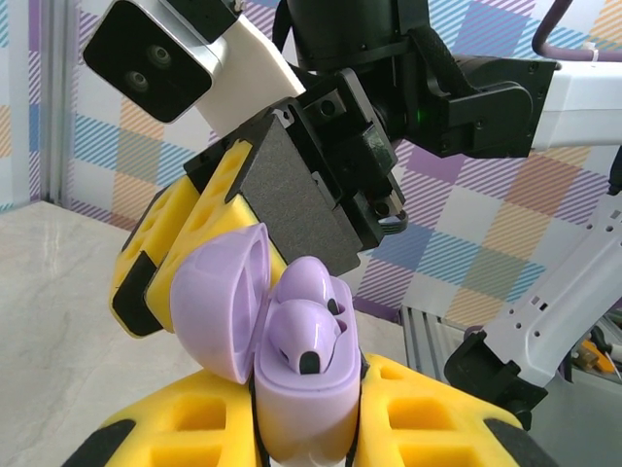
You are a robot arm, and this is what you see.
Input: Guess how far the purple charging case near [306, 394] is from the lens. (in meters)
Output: That's 0.062 meters.
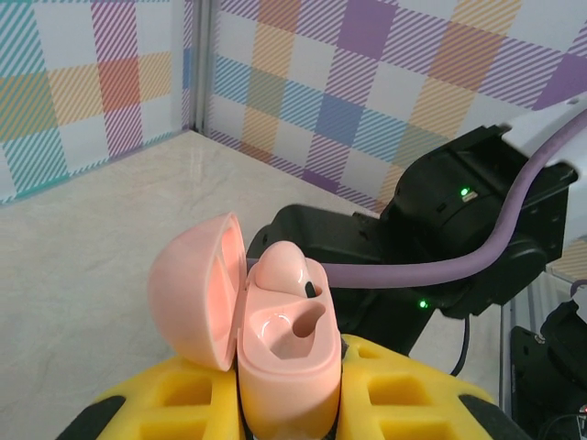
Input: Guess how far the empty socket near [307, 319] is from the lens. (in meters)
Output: That's 0.079 meters.
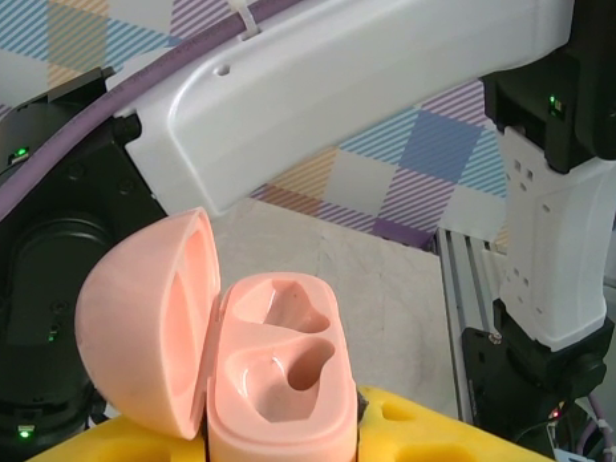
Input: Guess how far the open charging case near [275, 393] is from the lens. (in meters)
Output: That's 0.075 meters.
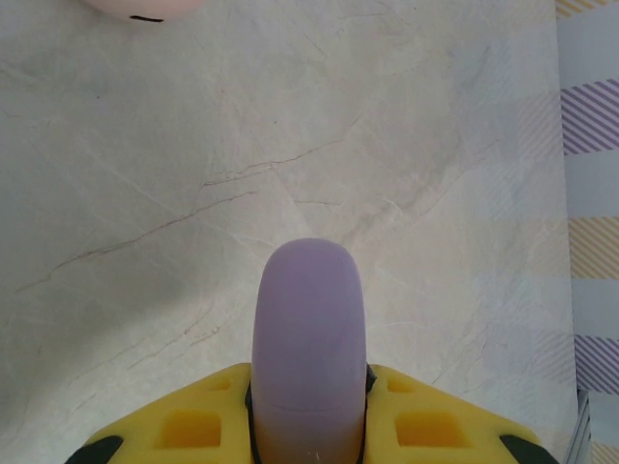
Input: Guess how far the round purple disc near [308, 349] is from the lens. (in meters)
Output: That's 0.066 meters.
